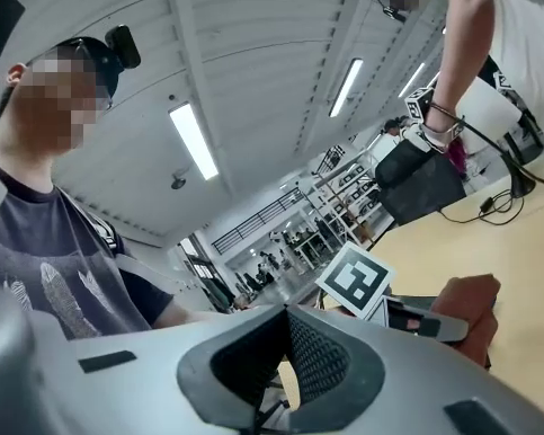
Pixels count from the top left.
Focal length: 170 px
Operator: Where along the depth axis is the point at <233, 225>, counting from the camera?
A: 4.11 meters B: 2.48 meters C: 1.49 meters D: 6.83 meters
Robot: A
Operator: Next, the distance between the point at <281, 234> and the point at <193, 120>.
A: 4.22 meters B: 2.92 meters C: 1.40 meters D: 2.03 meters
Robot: B
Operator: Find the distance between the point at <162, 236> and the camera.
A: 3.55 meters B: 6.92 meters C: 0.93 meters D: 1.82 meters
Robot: A
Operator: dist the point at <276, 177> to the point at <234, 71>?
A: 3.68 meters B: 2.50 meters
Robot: B
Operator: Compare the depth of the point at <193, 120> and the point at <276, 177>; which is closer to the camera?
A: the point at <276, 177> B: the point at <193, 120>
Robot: B
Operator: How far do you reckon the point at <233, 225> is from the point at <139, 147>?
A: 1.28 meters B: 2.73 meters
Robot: B
